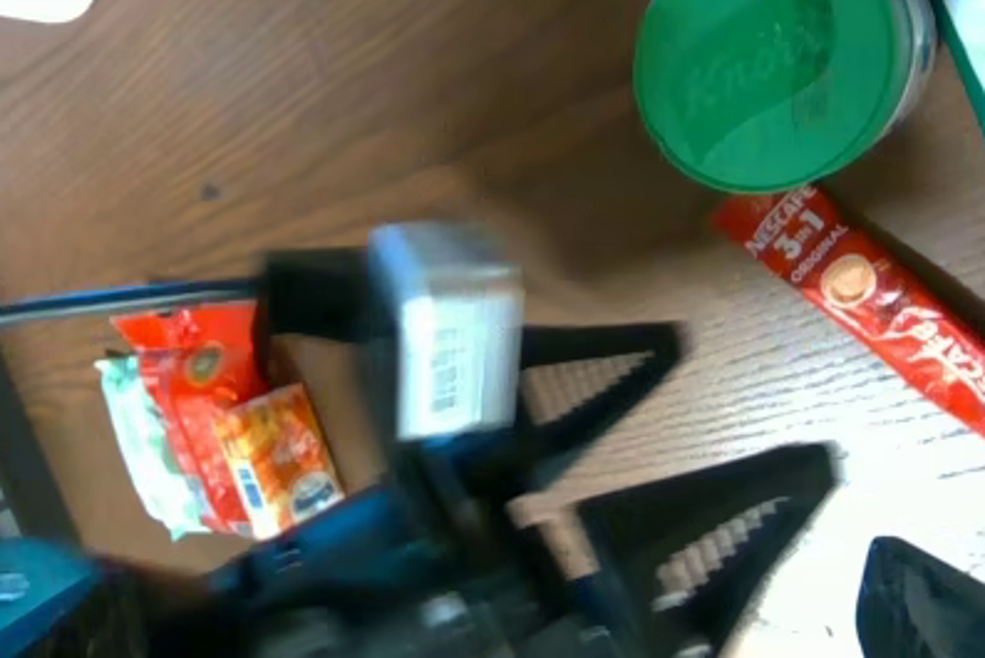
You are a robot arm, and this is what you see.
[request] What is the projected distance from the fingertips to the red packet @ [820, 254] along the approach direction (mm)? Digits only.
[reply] 195
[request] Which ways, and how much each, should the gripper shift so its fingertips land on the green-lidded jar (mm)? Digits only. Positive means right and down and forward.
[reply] 75, -52, 135
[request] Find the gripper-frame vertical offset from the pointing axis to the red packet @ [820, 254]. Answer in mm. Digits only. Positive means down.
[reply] 22
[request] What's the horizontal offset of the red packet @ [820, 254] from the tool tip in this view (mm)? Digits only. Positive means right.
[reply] 118
